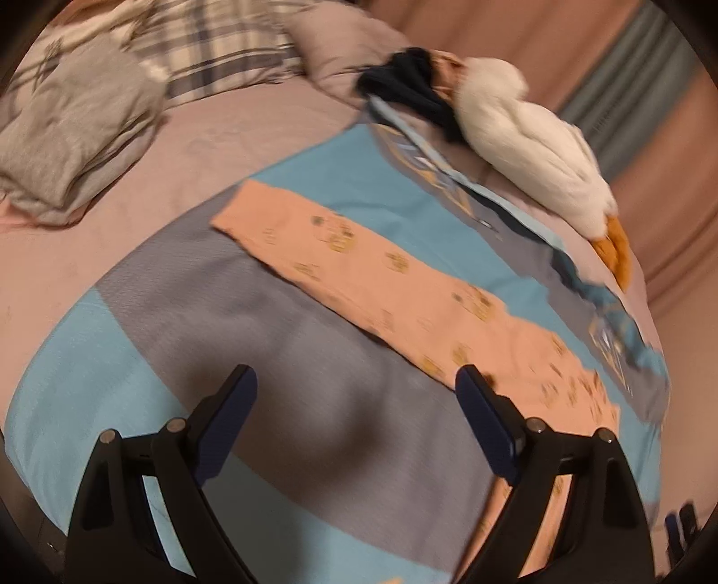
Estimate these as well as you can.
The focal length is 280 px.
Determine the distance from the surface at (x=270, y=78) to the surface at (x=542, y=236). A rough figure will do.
0.66 meters
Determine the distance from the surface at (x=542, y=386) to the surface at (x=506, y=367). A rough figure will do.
0.08 meters
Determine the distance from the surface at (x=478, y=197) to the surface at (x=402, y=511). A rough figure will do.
0.51 meters
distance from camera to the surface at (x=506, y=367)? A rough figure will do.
0.26 meters
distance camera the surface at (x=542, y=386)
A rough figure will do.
0.28 meters
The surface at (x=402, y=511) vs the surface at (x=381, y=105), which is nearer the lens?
The surface at (x=402, y=511)
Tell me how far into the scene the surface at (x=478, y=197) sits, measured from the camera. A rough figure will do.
0.47 meters
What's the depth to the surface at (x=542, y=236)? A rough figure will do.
0.44 meters
